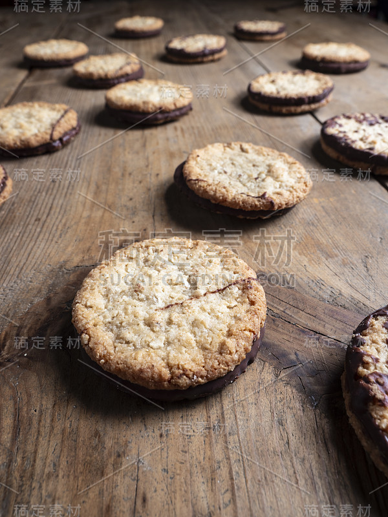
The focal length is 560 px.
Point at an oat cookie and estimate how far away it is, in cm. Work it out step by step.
Position in the image: (171, 315)
Endpoints: (72, 317), (265, 312)
Apparent span = √((265 - 72)² + (317 - 312)²) = 193 px
Physical span ≈ 6.4 cm
Distance from the camera = focal length × physical span / apparent span = 560 × 6.4 / 193 = 18.6 cm
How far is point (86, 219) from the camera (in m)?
0.250
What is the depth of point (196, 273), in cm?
20.1
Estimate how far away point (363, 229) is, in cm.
24.0
